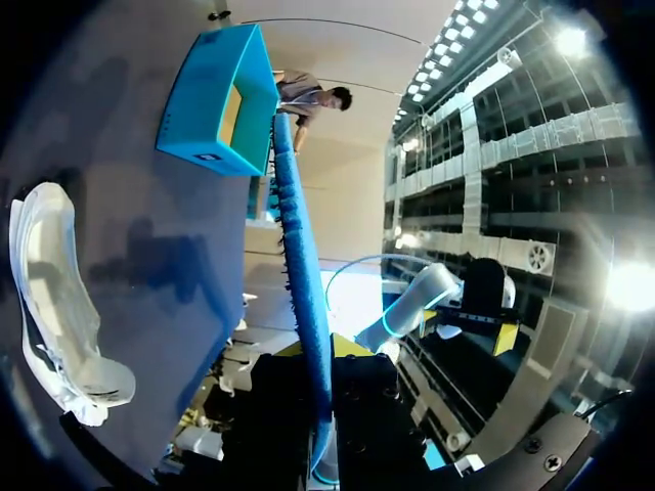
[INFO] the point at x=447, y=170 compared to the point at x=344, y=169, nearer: The point at x=344, y=169
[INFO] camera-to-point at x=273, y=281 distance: 7.3 feet
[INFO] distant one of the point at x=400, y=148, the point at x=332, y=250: The point at x=400, y=148
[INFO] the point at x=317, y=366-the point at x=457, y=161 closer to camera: The point at x=317, y=366
